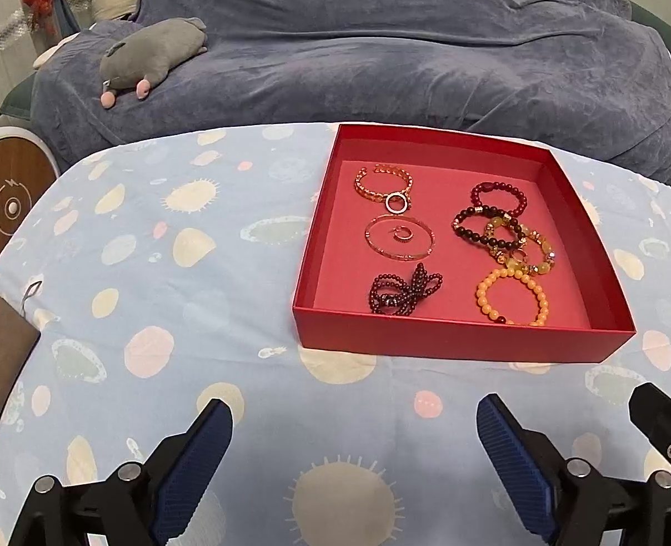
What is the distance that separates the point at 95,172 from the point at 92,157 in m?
0.078

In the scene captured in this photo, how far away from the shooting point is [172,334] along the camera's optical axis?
0.244 metres

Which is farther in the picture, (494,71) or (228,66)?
(228,66)

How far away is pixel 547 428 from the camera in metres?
0.183

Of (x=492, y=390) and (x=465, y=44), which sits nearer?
(x=492, y=390)

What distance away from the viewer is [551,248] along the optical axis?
27.6cm

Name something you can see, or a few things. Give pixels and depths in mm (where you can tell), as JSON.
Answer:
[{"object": "orange bead bracelet", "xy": [510, 273]}, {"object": "red tray", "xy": [462, 340], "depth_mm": 199}]

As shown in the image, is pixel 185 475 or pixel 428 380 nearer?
pixel 185 475

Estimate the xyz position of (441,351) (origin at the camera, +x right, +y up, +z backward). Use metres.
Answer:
(0.069, -0.050, -0.212)

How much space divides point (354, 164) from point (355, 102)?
0.502 m

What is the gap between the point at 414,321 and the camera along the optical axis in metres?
0.188

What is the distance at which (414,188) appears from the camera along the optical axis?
1.120 ft

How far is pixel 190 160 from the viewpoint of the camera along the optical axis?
16.20 inches

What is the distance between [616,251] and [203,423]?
40.7 centimetres

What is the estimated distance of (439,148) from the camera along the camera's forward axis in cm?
34.8

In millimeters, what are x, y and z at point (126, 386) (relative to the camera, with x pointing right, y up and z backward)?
(-162, -82, -217)

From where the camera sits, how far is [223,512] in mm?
163

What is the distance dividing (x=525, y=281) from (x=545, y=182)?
152 mm
